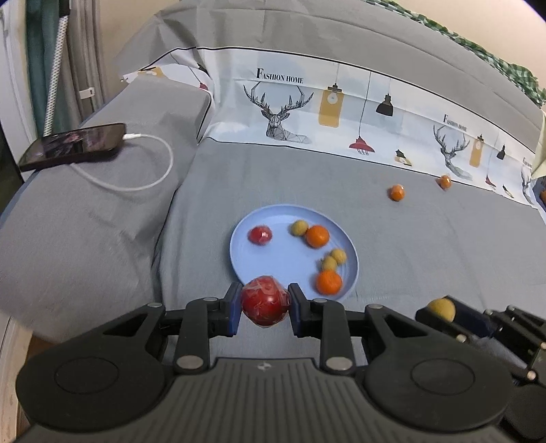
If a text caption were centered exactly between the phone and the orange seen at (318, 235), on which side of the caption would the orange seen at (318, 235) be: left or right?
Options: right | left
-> right
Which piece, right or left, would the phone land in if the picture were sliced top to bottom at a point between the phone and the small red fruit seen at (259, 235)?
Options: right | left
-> left
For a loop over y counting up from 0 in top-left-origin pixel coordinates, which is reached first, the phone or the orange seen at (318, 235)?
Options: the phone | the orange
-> the phone
